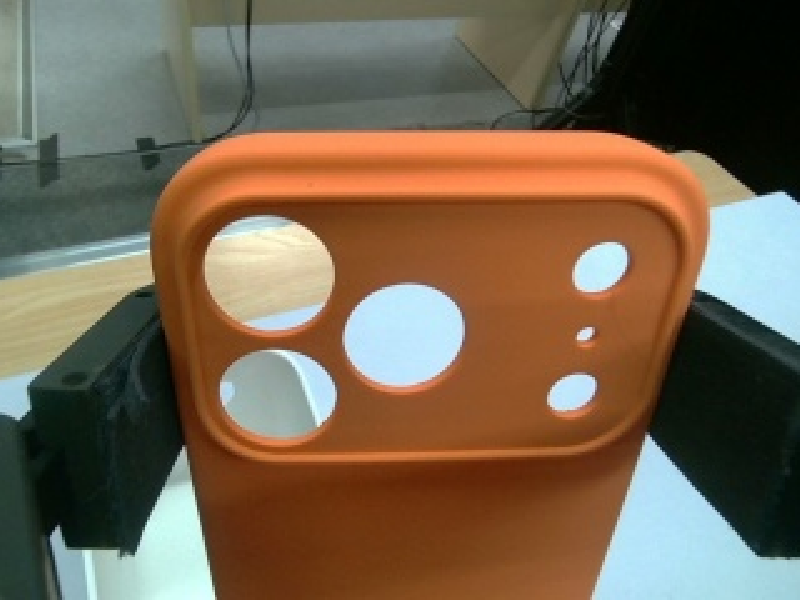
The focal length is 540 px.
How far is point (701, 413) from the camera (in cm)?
8.2
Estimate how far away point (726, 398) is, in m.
0.078
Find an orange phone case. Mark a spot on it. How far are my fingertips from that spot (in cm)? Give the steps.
Where the fingertips would meet: pixel (403, 309), depth ≈ 11.2 cm
Orange phone case: pixel (448, 493), depth ≈ 9.2 cm
Forward = object depth - fingertip depth = 9.2 - 11.2 = -2.0 cm
Right of the fingertips ≈ 0.6 cm
Down from the fingertips ≈ 3.1 cm
Distance = √(forward² + right² + down²) = √((-2.0)² + 0.6² + 3.1²) = 3.7 cm
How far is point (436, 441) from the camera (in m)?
0.087
